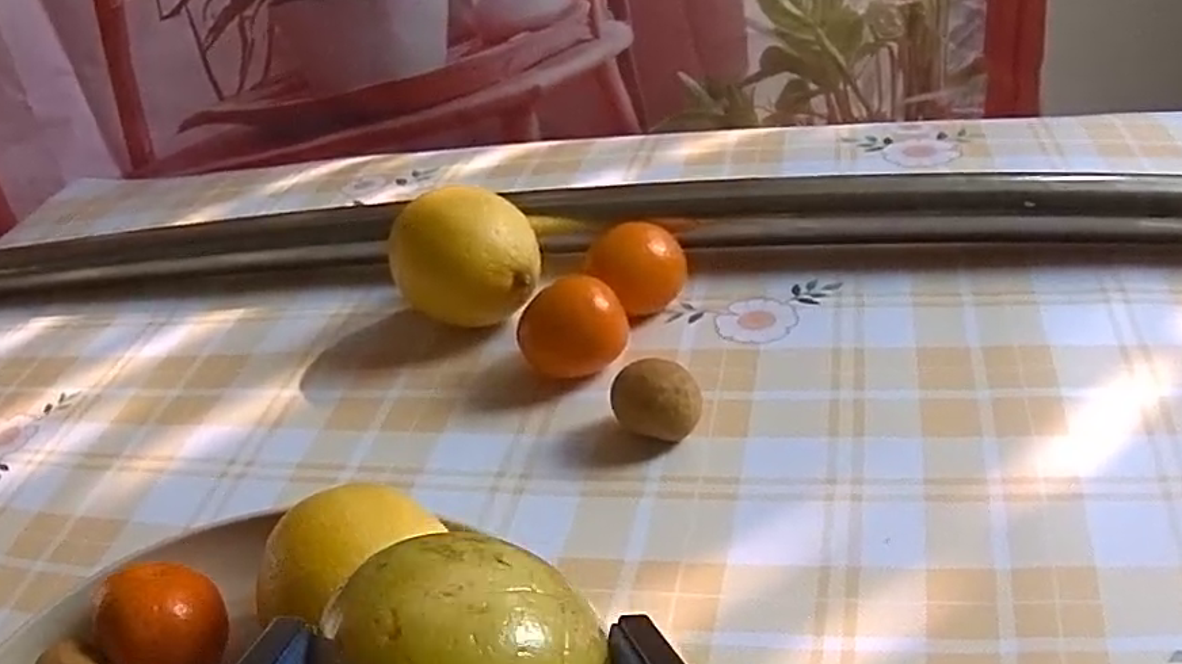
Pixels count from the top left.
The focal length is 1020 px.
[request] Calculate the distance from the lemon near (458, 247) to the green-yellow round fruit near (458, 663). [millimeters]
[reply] 270
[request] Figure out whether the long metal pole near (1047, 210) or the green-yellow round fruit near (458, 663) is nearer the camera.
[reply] green-yellow round fruit
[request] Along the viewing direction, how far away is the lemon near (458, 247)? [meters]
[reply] 0.378
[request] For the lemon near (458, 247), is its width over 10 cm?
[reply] no
